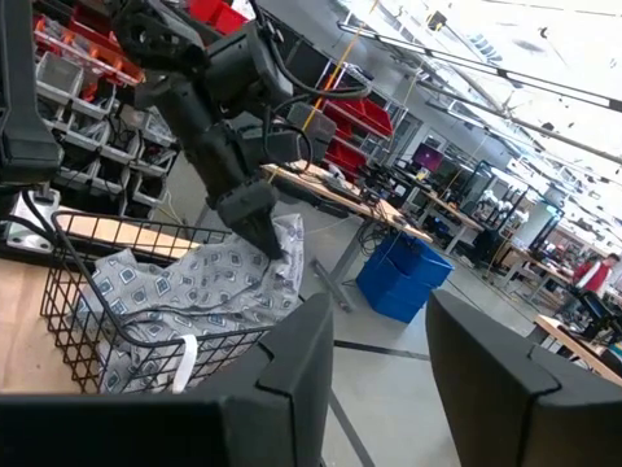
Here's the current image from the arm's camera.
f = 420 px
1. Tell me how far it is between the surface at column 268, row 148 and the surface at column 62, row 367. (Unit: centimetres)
about 31.4 centimetres
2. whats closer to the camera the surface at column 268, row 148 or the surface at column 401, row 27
the surface at column 268, row 148
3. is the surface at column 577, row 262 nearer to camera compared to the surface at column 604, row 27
no
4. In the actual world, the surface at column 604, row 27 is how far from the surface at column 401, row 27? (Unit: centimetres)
about 207.7 centimetres
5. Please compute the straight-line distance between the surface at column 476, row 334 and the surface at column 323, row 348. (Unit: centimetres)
about 2.9 centimetres
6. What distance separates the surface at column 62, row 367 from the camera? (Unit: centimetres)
about 45.0 centimetres
